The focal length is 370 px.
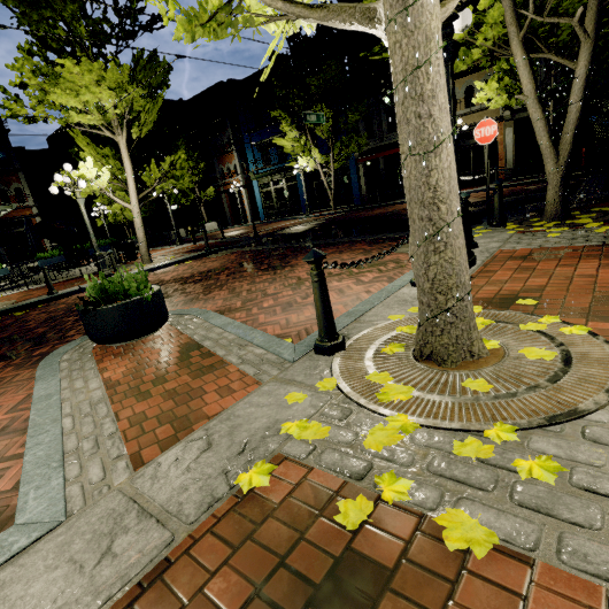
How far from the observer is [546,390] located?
6.95ft

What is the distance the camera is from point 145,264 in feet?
45.6

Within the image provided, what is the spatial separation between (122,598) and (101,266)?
12.7 metres

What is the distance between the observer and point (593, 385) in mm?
2088

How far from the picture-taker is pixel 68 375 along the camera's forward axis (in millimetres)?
3786

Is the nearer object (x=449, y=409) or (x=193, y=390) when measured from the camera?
(x=449, y=409)

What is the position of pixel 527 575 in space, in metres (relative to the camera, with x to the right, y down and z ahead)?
(0.74, 0.91, 1.23)

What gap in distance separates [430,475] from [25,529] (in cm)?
199

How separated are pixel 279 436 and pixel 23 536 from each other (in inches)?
52.9

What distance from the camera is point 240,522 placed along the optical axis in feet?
5.30

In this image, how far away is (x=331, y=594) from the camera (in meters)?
1.26

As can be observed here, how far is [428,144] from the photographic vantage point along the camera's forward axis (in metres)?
2.23

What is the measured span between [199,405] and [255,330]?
144cm

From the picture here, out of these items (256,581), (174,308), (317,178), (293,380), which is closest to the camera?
(256,581)

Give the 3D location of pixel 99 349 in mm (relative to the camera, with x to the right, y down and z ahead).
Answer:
(-2607, 583, 4548)

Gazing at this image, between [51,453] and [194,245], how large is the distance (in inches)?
716

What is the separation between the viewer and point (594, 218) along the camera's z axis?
6.45 metres

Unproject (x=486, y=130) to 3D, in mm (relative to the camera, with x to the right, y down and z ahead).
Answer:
(3499, -3341, 7366)

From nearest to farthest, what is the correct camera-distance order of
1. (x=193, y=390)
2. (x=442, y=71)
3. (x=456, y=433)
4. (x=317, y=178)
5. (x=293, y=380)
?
(x=456, y=433) < (x=442, y=71) < (x=293, y=380) < (x=193, y=390) < (x=317, y=178)

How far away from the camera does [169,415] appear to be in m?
2.65

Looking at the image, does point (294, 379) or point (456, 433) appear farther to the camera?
point (294, 379)

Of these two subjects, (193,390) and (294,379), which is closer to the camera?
(294,379)

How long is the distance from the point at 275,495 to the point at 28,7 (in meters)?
14.3
